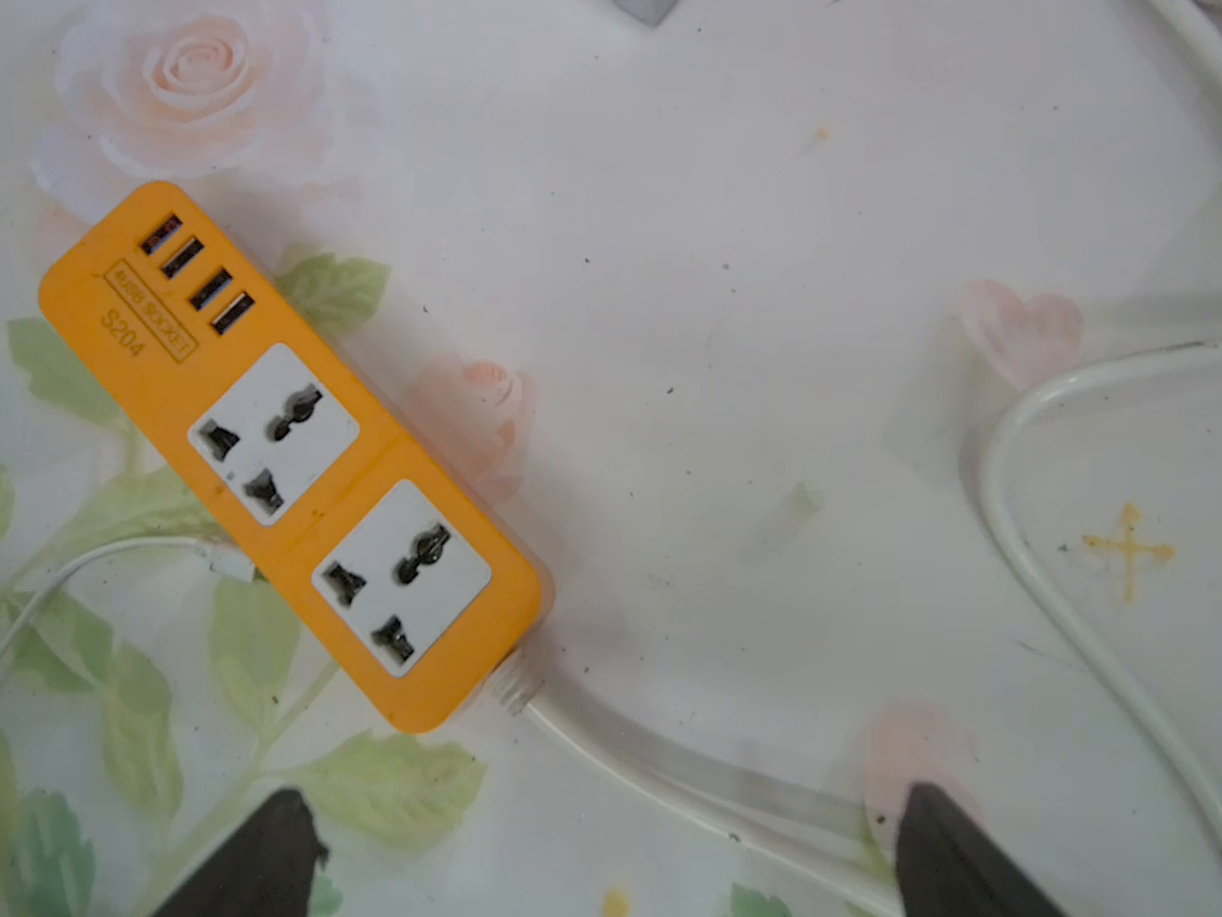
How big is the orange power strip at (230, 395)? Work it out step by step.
Actual size ≈ 15.7 cm
Opposite edges: (82, 238), (490, 671)
Size in pixels = √((490 - 82)² + (671 - 238)²) = 595 px
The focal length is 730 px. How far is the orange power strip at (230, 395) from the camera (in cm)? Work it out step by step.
Distance from the camera = focal length × actual size / size in pixels = 730 × 15.7 / 595 = 19.3 cm
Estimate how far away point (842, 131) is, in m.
0.242
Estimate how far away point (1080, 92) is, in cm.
24.4
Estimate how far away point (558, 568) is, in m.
0.213
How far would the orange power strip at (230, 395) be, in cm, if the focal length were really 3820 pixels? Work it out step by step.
Distance from the camera = focal length × actual size / size in pixels = 3820 × 15.7 / 595 = 100.8 cm
